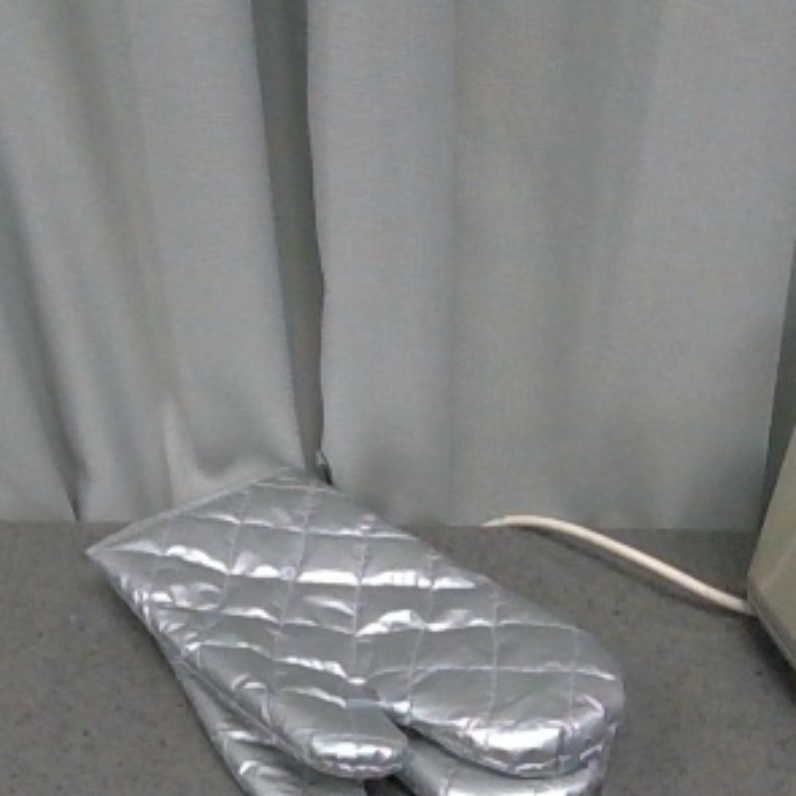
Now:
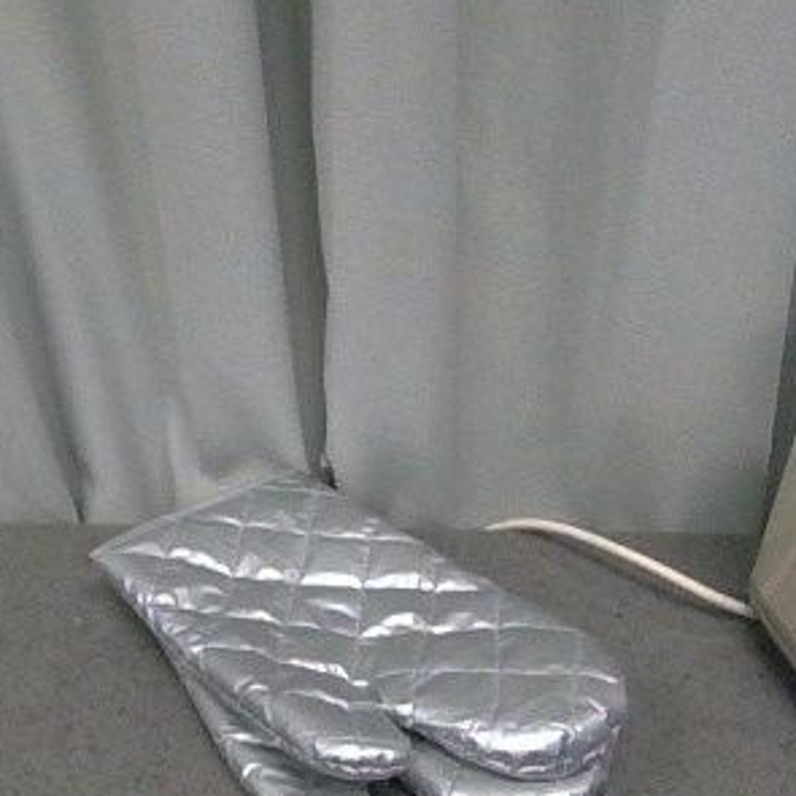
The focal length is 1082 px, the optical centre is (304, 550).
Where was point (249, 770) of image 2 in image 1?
[246, 768]
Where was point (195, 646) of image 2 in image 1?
[191, 643]
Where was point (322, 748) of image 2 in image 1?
[319, 746]
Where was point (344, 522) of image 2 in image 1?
[340, 519]
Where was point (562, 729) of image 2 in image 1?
[559, 727]
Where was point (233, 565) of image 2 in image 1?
[229, 562]
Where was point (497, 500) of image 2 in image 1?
[495, 497]
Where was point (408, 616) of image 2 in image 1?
[405, 613]
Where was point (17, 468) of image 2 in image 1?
[13, 465]
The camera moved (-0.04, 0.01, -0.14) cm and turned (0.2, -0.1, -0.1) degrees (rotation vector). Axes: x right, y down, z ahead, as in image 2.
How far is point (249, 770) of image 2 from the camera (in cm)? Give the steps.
Match in image 1: (246, 768)
Lens distortion: small
Corrected for the turn = (246, 768) rotated by (-0.2, 0.1, 0.1) degrees = (247, 772)
Parallax in x = 247 - 249 = -2 px, too small to triangulate
Depth by eye ~ 47.3 cm
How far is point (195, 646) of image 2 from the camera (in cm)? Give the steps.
Match in image 1: (191, 643)
Lens distortion: small
Corrected for the turn = (191, 643) rotated by (-0.2, 0.1, 0.1) degrees = (193, 647)
Parallax in x = 193 - 195 = -2 px, too small to triangulate
Depth by eye ~ 51.3 cm
